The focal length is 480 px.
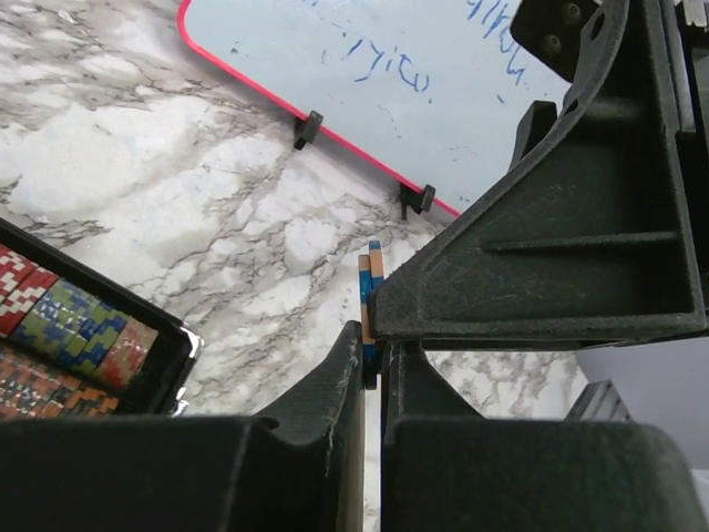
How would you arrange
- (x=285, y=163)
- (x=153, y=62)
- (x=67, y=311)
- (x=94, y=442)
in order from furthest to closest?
(x=285, y=163) → (x=153, y=62) → (x=67, y=311) → (x=94, y=442)

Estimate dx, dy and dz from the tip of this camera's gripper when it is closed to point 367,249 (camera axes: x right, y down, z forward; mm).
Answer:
(6, -37, 357)

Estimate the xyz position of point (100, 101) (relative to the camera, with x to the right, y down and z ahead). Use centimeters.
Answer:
(-19.2, -12.5, 38.6)

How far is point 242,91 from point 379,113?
0.139 metres

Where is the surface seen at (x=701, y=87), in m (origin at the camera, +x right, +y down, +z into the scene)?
(0.098, -0.051, 0.125)

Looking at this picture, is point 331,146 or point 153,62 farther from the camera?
point 331,146

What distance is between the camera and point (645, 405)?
2.318ft

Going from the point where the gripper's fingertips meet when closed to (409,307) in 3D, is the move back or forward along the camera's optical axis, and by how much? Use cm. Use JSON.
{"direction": "back", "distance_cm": 2.9}

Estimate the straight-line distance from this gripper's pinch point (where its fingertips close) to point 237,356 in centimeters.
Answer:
24.2

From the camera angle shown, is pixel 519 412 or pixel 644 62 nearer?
pixel 644 62

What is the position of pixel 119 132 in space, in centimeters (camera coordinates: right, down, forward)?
(-17.8, -10.1, 38.5)

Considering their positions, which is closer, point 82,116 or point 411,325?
point 411,325

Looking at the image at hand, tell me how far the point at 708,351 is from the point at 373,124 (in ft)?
1.873

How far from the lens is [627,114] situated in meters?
0.125

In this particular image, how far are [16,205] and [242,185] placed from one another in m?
0.166

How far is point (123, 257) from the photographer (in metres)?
0.346

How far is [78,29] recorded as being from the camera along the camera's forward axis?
0.400m

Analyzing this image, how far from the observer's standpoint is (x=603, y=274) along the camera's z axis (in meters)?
0.123

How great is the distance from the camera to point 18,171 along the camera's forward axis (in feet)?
1.077

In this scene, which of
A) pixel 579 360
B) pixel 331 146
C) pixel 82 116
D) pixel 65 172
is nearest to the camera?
pixel 65 172

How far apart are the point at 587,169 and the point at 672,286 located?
0.130 ft

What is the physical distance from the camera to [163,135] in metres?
0.408

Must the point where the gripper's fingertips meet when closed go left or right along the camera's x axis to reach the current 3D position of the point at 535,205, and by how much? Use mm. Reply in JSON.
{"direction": "right", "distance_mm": 41}

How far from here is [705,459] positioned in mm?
666

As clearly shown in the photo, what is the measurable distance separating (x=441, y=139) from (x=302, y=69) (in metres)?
0.168

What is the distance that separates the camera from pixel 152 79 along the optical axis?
42.5 centimetres

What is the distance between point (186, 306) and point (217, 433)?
1.125 ft
